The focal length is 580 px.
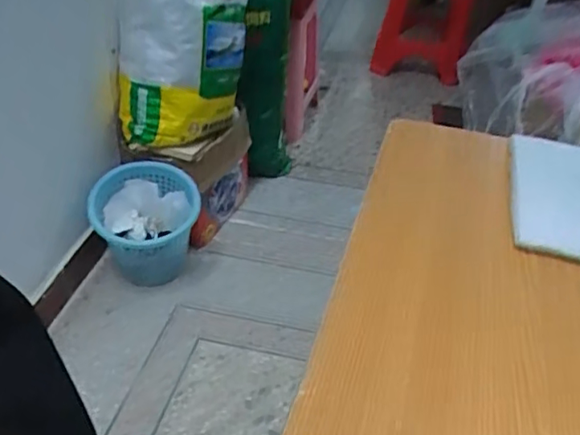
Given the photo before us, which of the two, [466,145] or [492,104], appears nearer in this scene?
[466,145]

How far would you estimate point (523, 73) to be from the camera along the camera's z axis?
2105 mm

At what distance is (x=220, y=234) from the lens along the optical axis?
77.59 inches

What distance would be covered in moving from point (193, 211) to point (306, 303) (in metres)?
0.436

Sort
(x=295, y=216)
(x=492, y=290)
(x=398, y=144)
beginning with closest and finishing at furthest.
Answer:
1. (x=492, y=290)
2. (x=398, y=144)
3. (x=295, y=216)

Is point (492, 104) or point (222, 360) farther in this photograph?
point (492, 104)

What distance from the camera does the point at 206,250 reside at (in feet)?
6.070

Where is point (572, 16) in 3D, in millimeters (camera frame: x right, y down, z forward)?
(916, -652, 1890)

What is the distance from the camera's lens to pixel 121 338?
1.515 metres

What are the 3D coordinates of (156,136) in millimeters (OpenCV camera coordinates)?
(-372, -225, 1612)

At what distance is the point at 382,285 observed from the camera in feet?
2.048

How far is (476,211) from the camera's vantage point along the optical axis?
1.955 ft

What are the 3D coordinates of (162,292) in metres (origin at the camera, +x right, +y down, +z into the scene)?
(-0.364, 0.214, 1.663)

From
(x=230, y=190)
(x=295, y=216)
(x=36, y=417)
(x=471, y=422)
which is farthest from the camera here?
(x=295, y=216)

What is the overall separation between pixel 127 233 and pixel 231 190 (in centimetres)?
53.1

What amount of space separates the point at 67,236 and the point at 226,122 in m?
0.578

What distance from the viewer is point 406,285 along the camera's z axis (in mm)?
626

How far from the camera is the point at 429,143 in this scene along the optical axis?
2.119 ft

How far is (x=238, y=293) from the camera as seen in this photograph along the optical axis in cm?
170.4

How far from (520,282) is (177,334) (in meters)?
1.167

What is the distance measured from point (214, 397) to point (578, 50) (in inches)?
65.77

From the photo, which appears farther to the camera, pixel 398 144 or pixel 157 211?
pixel 157 211

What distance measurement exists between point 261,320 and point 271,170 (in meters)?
1.028
